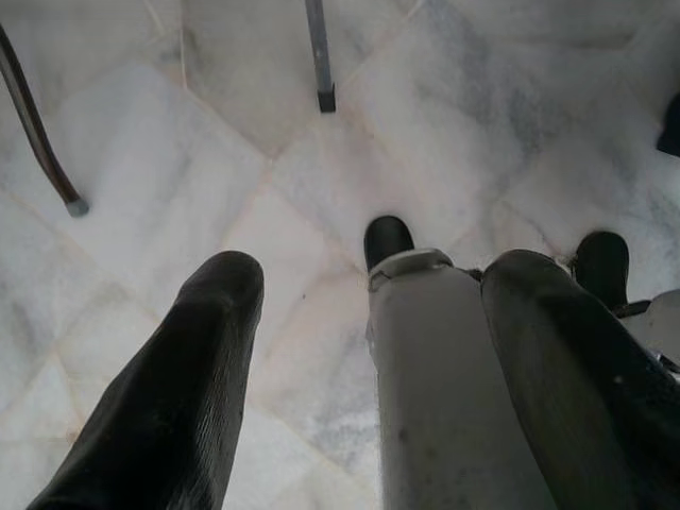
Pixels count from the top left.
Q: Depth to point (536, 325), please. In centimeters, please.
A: 7.7 centimeters
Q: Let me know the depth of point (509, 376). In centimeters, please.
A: 8.8 centimeters
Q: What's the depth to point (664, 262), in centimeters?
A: 57.9 centimeters
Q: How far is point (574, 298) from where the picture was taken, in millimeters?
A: 75 millimeters
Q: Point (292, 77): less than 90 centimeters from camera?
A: yep
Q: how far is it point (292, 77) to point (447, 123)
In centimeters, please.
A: 22.3 centimeters
